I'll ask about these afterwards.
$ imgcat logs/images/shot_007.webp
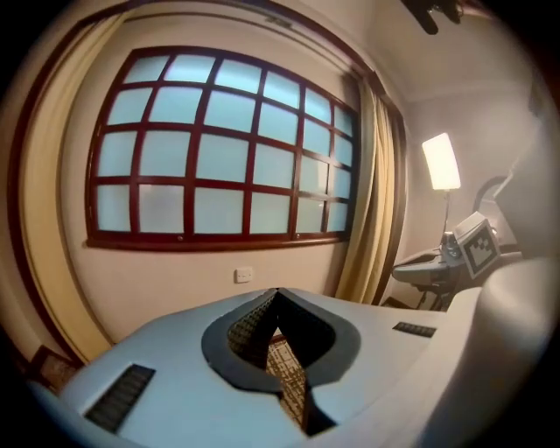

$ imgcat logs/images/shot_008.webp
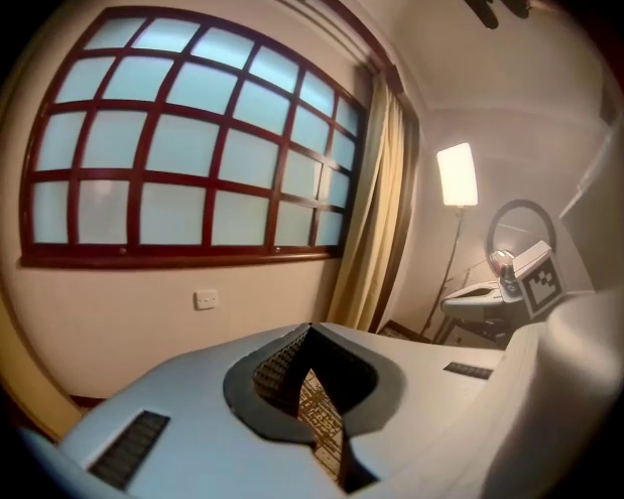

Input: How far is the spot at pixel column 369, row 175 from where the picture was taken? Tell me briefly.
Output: Roughly 33.2 in.
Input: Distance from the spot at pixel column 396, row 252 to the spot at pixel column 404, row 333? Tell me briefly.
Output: 44.8 in
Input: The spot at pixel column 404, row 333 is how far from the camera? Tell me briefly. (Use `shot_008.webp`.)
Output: Approximately 60.7 in.
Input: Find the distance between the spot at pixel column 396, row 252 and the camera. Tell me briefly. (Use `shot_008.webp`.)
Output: Roughly 46.2 in.
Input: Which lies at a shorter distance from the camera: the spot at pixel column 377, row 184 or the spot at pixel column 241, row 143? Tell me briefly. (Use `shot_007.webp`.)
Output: Should be the spot at pixel column 241, row 143.
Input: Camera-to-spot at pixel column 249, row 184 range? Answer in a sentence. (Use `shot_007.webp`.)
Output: I'd estimate 25.1 in.
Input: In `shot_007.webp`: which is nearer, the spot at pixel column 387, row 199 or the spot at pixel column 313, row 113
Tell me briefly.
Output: The spot at pixel column 313, row 113, I think.
